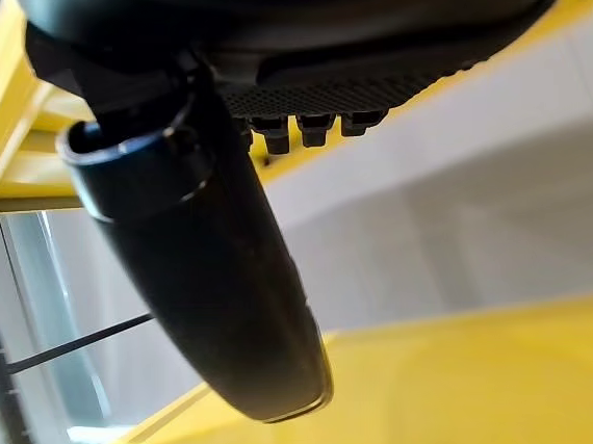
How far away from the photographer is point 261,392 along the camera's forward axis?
0.295 ft

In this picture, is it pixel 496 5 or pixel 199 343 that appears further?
pixel 199 343

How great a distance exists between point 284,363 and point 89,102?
7.8 centimetres

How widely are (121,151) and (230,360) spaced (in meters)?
0.058

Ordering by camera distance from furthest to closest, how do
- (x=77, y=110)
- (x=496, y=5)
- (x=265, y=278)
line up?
1. (x=77, y=110)
2. (x=265, y=278)
3. (x=496, y=5)

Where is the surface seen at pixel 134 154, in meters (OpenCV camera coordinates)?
(-0.029, -0.012, 0.056)

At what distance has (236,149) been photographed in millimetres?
63

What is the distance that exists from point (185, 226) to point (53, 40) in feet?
0.122

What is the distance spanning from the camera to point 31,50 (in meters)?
0.053

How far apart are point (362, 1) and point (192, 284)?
6.0 centimetres

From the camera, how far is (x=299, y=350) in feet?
0.294

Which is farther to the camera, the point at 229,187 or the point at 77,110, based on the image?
the point at 77,110

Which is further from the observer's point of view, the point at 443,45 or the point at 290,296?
the point at 290,296

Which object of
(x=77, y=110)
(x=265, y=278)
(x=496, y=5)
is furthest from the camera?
(x=77, y=110)

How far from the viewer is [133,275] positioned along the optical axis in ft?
0.224

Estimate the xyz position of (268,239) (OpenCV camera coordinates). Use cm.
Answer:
(-0.6, 0.4, 7.1)

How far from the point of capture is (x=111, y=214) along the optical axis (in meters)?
0.060

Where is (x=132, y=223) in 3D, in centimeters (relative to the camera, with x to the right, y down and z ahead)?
(-3.2, 0.0, 6.0)

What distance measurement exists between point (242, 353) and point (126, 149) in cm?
5.7

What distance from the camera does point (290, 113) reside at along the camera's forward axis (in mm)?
78

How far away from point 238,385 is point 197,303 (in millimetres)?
32

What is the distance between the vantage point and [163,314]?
72 mm

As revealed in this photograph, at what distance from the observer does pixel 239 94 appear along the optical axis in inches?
2.51
